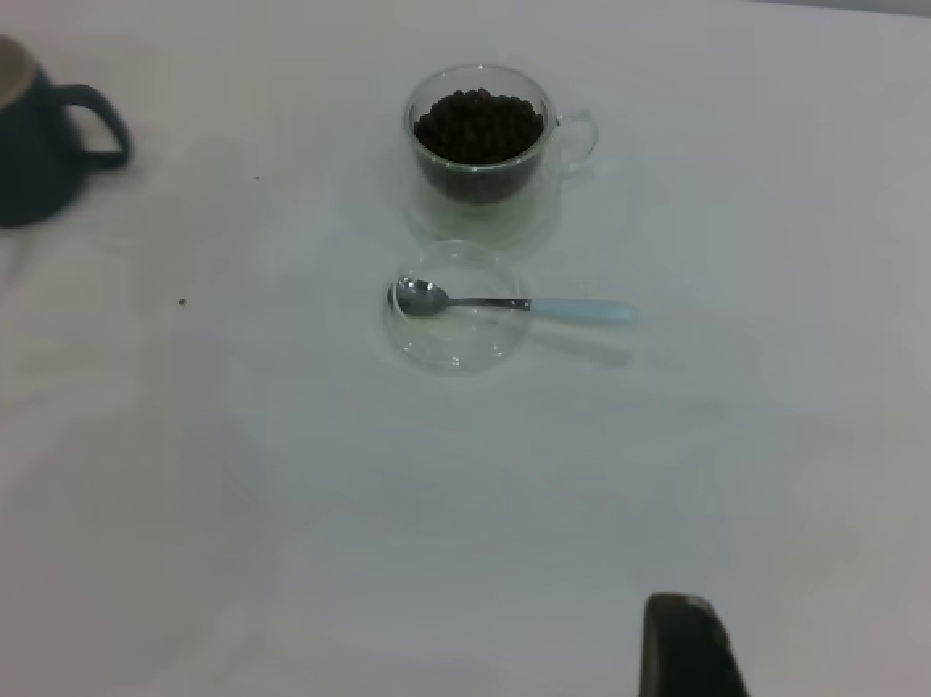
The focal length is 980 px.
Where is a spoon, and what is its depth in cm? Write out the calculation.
Pixel: (419, 298)
Edge pixels: (387, 293), (630, 322)
Apparent size = √((630 - 387)² + (322 - 293)²) = 245 px
True size ≈ 14.1 cm
Distance from the camera = focal length · true size / apparent size = 980 · 14.1 / 245 = 56.4 cm
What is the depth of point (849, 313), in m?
0.560
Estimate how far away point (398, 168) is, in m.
0.621
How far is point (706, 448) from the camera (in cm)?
51.6
